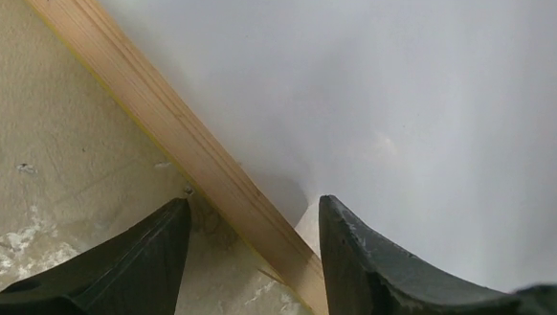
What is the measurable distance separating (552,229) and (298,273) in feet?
0.476

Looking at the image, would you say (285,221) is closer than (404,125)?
Yes

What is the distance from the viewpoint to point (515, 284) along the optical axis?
20.7 centimetres

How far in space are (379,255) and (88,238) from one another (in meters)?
0.101

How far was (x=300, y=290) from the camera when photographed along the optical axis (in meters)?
0.153

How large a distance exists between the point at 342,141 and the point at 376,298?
10.5 cm

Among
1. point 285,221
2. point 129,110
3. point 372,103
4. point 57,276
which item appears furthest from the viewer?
point 372,103

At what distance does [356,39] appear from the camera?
170 mm

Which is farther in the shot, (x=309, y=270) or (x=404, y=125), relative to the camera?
(x=404, y=125)

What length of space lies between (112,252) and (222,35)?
0.292ft

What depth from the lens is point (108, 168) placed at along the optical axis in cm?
14.2

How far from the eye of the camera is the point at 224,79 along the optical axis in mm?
151

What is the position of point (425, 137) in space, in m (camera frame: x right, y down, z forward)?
(0.067, -0.009, 0.187)

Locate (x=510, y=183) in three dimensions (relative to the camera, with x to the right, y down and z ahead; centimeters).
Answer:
(11.3, 1.2, 20.1)

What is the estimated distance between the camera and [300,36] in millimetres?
161

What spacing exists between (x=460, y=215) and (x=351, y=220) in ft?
0.332

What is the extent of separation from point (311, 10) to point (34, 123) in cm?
10.9

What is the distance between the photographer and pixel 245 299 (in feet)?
0.535

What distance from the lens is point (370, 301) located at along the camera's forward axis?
0.075 m

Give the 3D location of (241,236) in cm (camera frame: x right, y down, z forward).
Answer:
(-1.3, 2.8, 14.7)

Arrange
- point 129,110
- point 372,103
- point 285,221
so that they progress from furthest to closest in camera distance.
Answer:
1. point 372,103
2. point 285,221
3. point 129,110

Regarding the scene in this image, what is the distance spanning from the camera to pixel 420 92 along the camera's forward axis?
184 millimetres
